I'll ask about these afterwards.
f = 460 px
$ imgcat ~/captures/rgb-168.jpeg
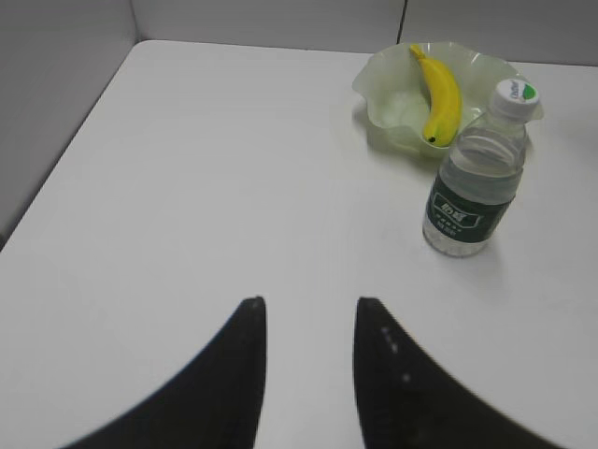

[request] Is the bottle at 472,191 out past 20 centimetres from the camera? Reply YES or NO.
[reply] YES
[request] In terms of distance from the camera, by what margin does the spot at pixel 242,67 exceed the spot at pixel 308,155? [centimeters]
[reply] 12.8 centimetres
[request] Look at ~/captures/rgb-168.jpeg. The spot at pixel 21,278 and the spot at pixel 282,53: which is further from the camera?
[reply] the spot at pixel 282,53
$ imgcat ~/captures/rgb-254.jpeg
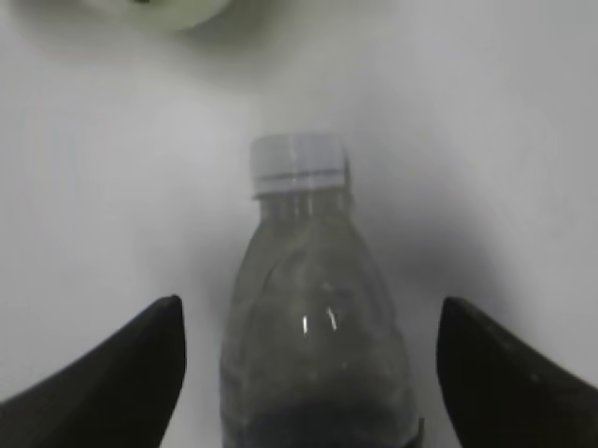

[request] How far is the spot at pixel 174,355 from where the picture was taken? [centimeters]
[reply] 11.2 centimetres
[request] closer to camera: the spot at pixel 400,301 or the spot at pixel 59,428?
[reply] the spot at pixel 59,428
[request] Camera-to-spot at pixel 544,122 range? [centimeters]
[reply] 18.1 centimetres
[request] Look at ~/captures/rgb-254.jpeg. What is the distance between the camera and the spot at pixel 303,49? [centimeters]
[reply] 17.9 centimetres
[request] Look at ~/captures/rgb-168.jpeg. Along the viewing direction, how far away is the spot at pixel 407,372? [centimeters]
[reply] 8.2 centimetres
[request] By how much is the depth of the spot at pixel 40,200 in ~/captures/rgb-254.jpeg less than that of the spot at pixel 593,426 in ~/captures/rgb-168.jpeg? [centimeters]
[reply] 15.7 centimetres
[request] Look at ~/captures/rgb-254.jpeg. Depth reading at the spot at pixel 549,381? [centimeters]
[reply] 7.9 centimetres
